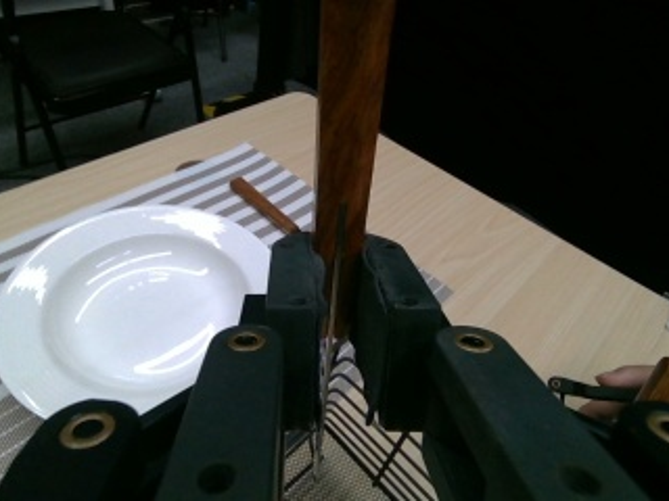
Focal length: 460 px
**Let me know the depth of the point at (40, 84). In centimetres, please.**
~98 cm

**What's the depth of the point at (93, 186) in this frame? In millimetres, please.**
~450 mm

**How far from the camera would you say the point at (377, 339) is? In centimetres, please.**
~8 cm

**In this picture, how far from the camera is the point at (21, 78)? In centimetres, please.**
~100 cm

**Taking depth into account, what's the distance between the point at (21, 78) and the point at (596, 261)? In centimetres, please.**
~120 cm

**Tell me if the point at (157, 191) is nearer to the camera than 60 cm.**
Yep

